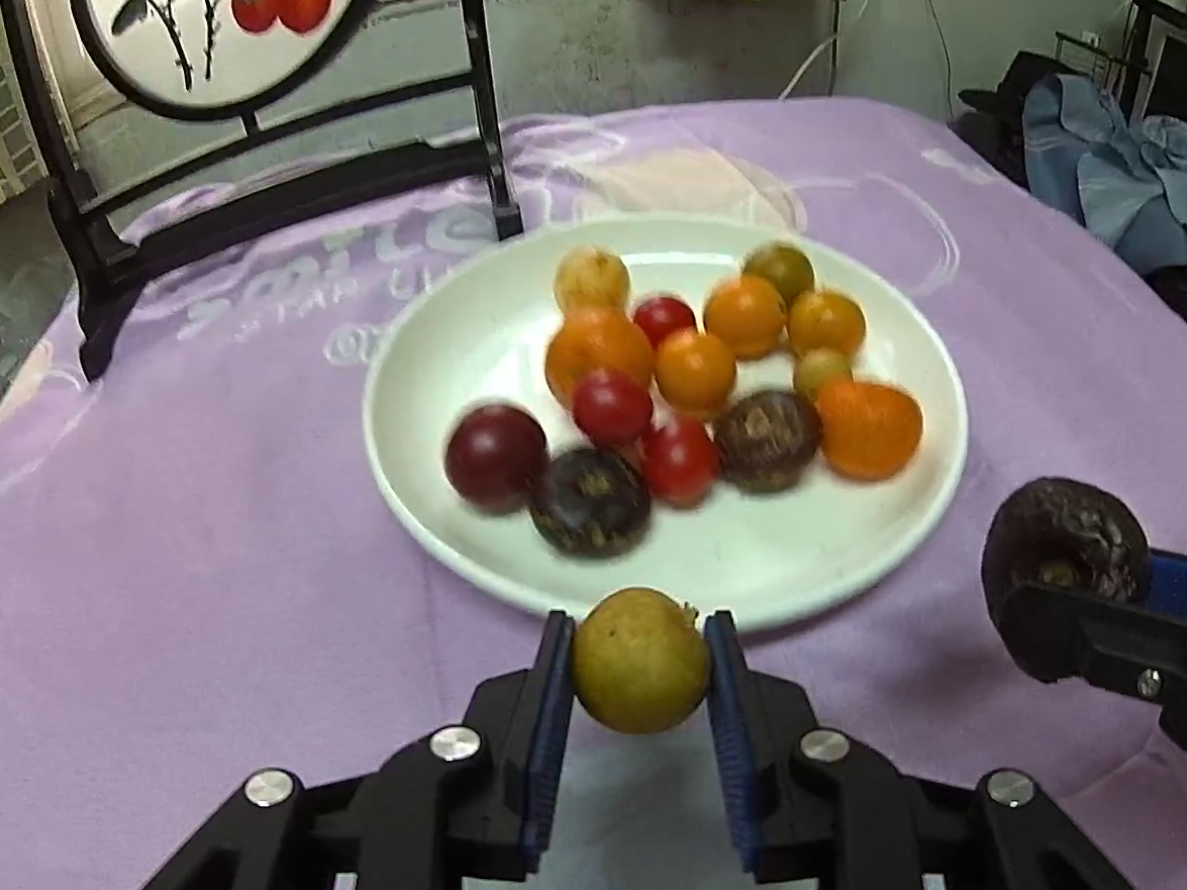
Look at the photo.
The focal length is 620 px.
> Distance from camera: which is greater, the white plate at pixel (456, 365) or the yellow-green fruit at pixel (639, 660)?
the white plate
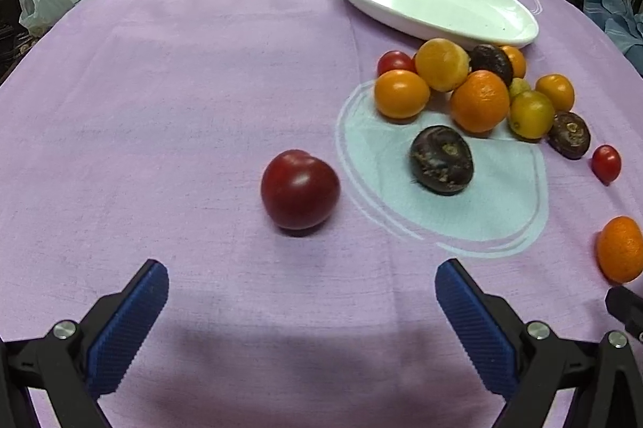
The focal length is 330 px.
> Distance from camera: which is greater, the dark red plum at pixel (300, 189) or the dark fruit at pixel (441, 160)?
the dark fruit
